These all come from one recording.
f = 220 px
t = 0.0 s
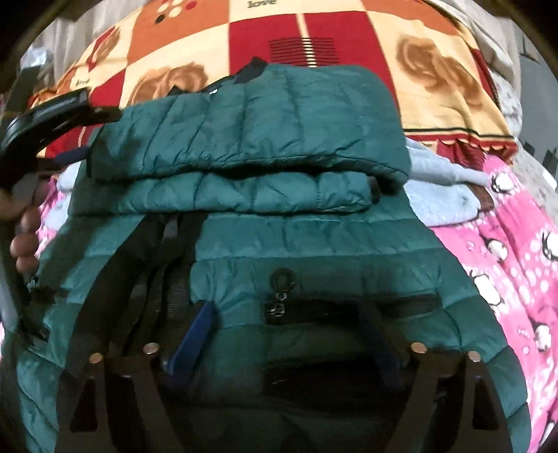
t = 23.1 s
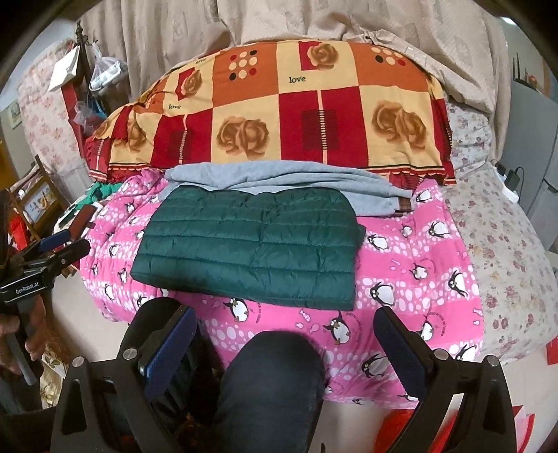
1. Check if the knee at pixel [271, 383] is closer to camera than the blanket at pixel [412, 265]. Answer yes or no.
yes
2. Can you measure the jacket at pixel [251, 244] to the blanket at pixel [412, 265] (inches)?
13.5 inches
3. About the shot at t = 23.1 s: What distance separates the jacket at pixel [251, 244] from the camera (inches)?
14.1 inches
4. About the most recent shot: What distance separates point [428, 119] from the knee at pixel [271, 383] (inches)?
30.0 inches
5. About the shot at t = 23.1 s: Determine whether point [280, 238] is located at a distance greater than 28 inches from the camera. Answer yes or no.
no
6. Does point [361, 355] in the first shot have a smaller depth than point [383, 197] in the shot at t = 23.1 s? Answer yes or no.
yes
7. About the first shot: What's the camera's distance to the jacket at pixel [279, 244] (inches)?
5.5 inches
